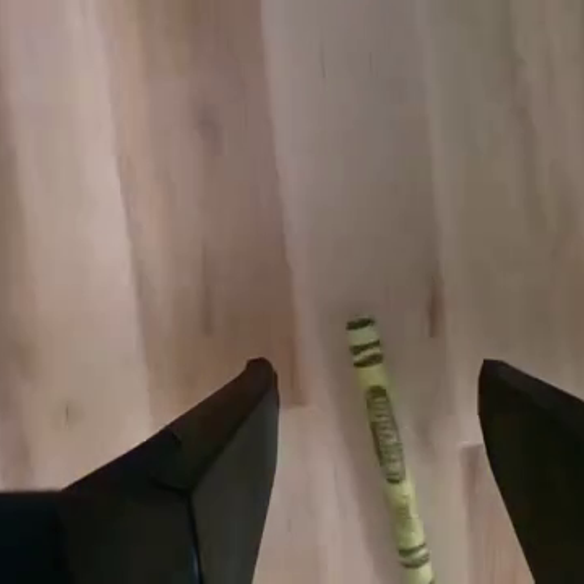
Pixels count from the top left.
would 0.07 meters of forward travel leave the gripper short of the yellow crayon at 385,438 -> no
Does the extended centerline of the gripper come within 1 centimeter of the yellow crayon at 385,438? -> no
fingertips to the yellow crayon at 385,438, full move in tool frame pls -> right by 0.003 meters, down by 0.035 meters, forward by 0.029 meters
